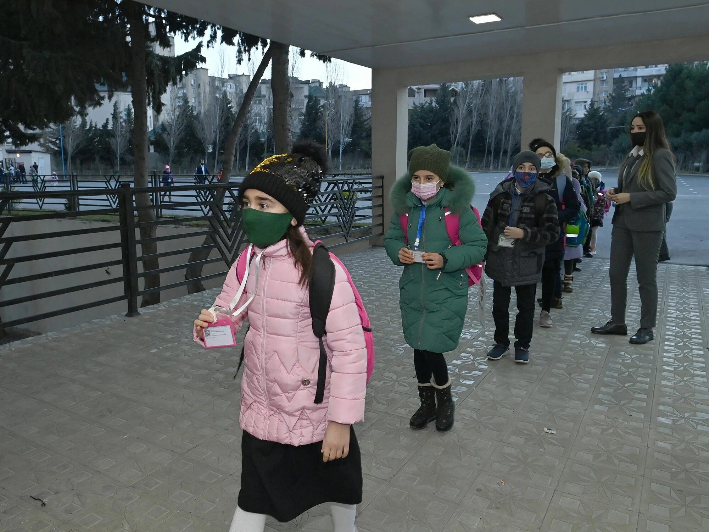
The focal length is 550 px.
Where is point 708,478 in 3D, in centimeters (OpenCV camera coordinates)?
(166, 100, 258)

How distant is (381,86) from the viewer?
370 inches

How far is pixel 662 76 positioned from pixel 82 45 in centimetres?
1480

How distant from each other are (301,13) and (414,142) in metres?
5.97

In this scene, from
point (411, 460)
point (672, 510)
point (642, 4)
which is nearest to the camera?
point (672, 510)

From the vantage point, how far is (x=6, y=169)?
28.5 m

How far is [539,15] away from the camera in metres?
6.04

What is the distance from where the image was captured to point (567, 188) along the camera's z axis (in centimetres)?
502

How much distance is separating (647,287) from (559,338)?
2.64 feet

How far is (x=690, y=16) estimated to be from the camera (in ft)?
19.9

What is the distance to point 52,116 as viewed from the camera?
10.0 metres

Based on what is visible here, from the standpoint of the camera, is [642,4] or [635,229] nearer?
[635,229]

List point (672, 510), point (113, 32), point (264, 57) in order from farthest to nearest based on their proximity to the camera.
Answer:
point (264, 57) → point (113, 32) → point (672, 510)

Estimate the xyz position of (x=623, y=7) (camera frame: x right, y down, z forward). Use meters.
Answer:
(2.83, -2.71, 5.77)

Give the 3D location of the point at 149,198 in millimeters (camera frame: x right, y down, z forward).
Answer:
(-4554, -1505, 12180)

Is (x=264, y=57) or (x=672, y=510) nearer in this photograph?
(x=672, y=510)

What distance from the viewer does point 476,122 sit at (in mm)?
14305

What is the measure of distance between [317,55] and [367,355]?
940cm

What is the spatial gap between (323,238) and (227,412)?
6.09m

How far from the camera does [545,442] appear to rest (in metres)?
2.94

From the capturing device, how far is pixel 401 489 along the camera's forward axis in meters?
2.50

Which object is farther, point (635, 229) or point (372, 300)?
point (372, 300)

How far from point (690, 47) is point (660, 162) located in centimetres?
390
